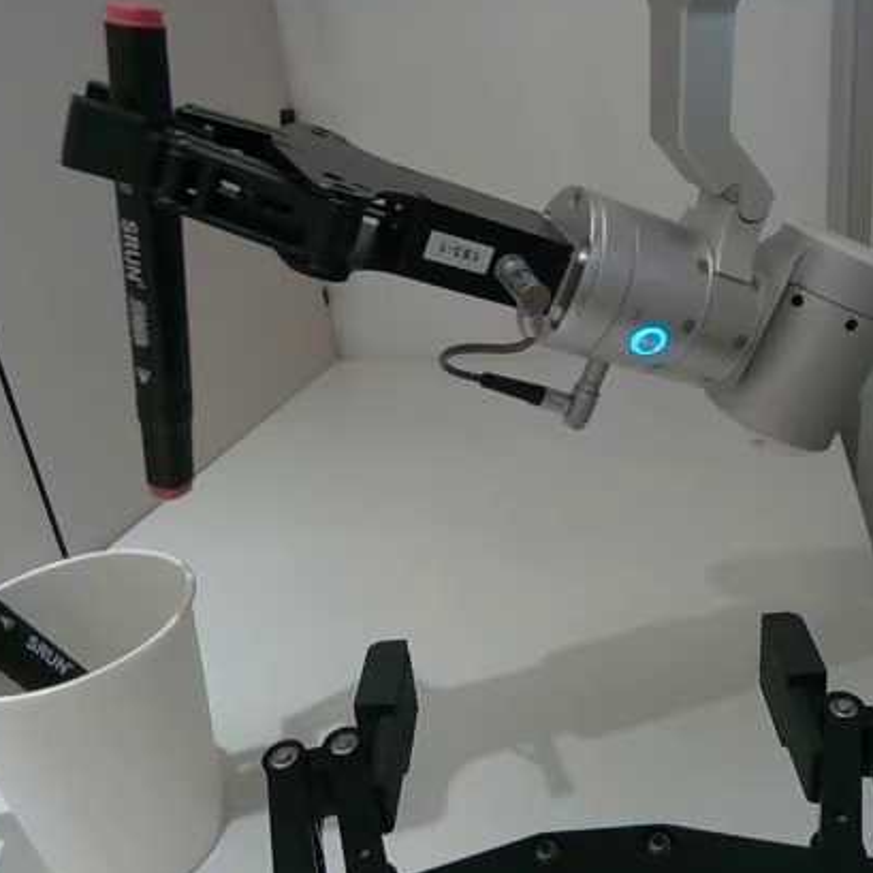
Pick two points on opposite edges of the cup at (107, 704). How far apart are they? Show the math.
True size ≈ 13.2 cm
Edge pixels: (19, 576), (208, 850)
Apparent size = √((208 - 19)² + (850 - 576)²) = 333 px
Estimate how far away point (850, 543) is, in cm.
53.3
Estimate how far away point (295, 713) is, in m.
0.409
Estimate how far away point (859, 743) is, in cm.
15.0
